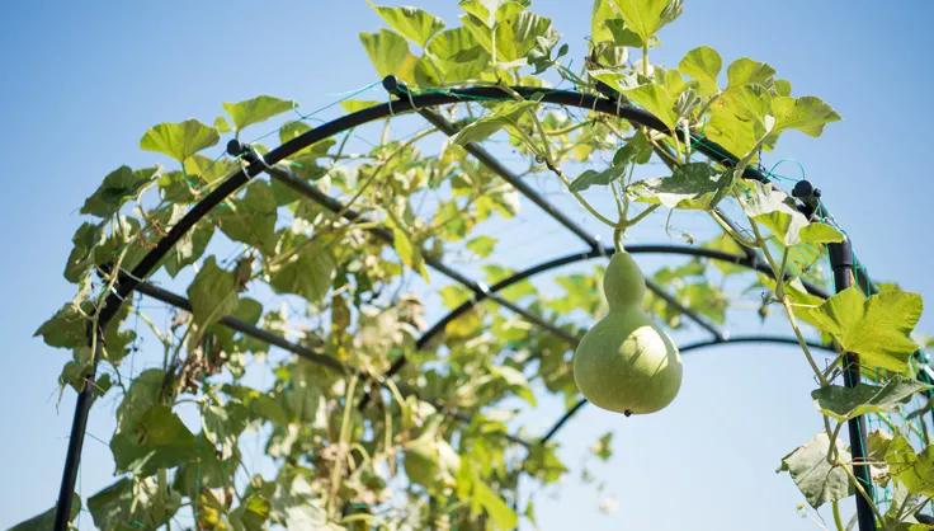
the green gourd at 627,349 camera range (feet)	6.9
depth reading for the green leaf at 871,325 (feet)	7.1
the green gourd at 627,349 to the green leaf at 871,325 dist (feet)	1.2
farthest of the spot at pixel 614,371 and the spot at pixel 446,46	spot at pixel 446,46
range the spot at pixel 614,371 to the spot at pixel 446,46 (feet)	2.5
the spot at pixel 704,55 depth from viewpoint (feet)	7.6
